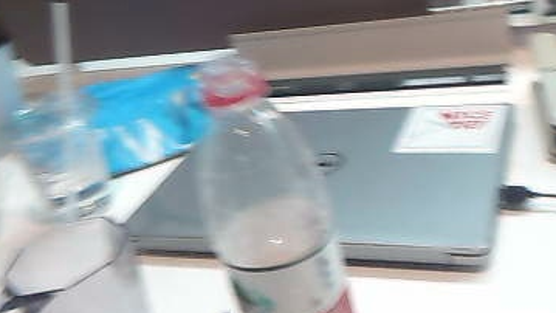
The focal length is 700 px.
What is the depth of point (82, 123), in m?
0.671
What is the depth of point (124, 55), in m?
1.070
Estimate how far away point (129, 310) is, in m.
0.456
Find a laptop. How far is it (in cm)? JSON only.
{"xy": [414, 174], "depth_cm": 59.6}
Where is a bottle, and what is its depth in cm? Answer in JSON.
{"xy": [262, 189], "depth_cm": 36.2}
